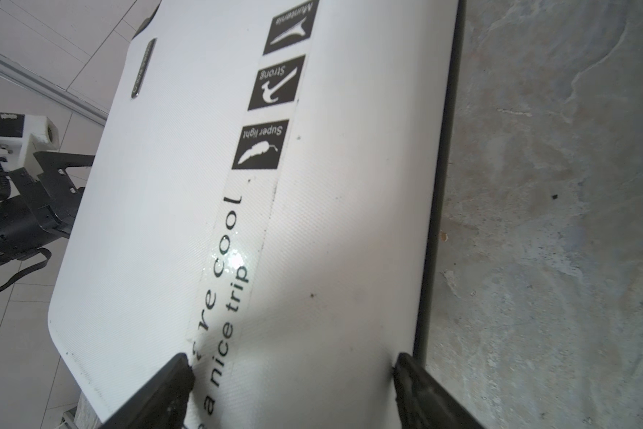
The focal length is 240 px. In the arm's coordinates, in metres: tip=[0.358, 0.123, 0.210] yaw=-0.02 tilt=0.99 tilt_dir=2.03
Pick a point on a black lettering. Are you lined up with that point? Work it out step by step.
Black lettering: pixel (208, 298)
Going straight down, the gripper lands at: (283, 367)
Gap right in the image ≈ -0.021 m
Gap up in the image ≈ 0.025 m
Image right, in the arm's axes = (cos(yaw), sin(yaw)) = (cos(-0.02), sin(-0.02)) = (1.000, -0.020)
Image up, in the arm's axes = (-sin(yaw), cos(yaw)) = (0.020, 1.000)
Move = gap right × image right + gap up × image up = -0.021 × (1.000, -0.020) + 0.025 × (0.020, 1.000) = (-0.021, 0.025) m
Goal = tip + move = (0.358, 0.123) + (-0.021, 0.025) = (0.337, 0.148) m
Distance to move = √((-0.021)² + 0.025²) = 0.033 m
Lined up (within 0.02 m)? 0.033 ≥ 0.02, so no
